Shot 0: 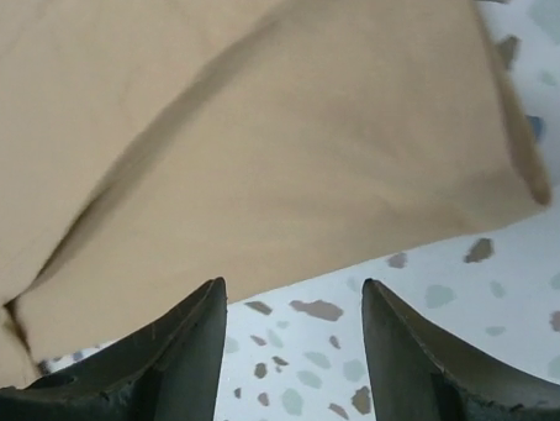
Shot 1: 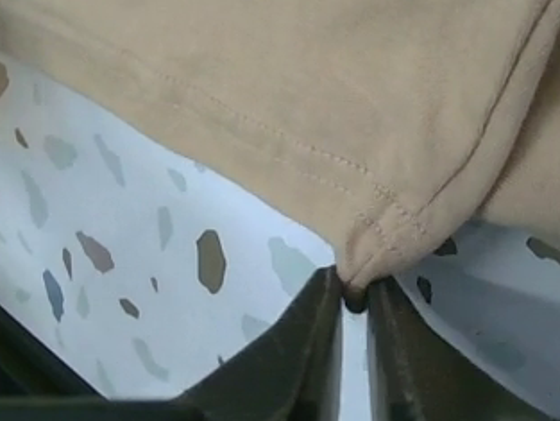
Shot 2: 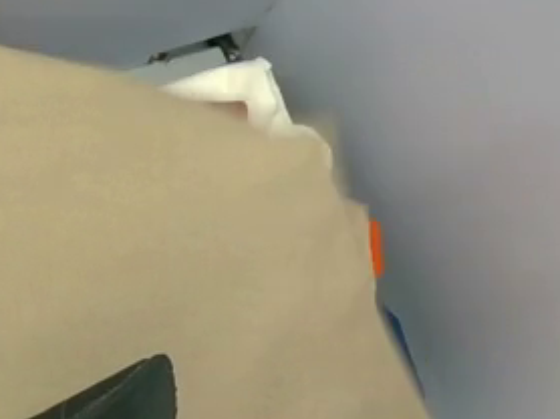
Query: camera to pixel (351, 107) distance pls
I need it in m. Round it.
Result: 0.39m.
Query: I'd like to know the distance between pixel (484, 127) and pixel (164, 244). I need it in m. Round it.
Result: 0.14m.
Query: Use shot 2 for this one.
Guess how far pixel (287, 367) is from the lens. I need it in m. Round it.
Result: 0.28m.
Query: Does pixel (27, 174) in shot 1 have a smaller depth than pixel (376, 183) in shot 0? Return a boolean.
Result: False
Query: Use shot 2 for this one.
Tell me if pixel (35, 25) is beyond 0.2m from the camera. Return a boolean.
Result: True
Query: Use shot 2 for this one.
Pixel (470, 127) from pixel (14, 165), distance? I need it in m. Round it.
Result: 0.17m.
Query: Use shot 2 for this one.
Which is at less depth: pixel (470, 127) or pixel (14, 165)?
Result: Pixel (14, 165).
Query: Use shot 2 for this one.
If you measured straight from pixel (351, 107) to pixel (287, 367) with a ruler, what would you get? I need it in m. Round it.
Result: 0.15m.
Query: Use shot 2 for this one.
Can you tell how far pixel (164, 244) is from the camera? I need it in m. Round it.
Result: 0.28m.
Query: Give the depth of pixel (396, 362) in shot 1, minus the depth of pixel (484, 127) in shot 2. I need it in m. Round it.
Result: -0.22m.
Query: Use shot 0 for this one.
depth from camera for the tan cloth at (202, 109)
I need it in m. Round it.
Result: 0.25m.
